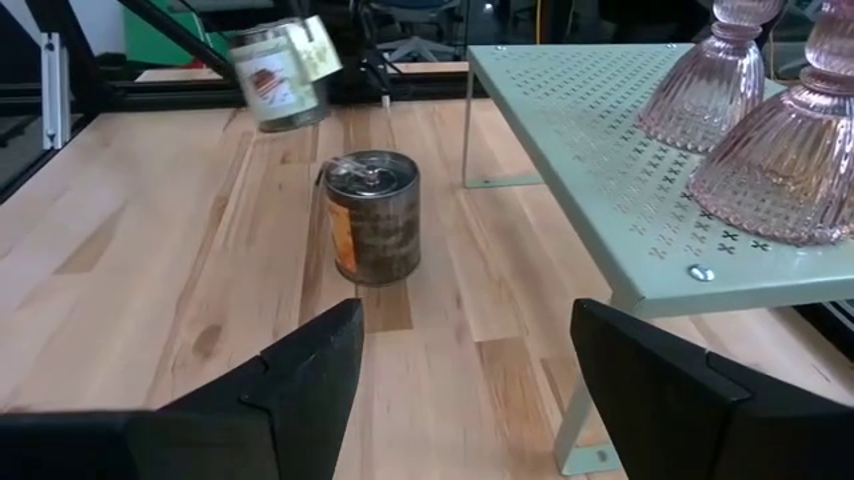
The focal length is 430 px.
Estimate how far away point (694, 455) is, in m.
0.07
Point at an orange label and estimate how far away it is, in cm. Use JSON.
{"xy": [339, 214], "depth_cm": 32.9}
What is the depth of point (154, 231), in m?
0.41
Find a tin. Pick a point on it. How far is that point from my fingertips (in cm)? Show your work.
Where the fingertips would meet: pixel (477, 314), depth: about 10.9 cm
Tin: pixel (371, 182), depth: about 33.3 cm
Ahead = object depth - fingertip depth = 33.3 - 10.9 = 22.4 cm
Right of the fingertips: about -6.0 cm
Down from the fingertips: about -6.4 cm
Total distance = sqrt(ahead^2 + right^2 + down^2) = sqrt(22.4^2 + (-6.0)^2 + (-6.4)^2) = 24.1 cm
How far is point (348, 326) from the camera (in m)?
0.09
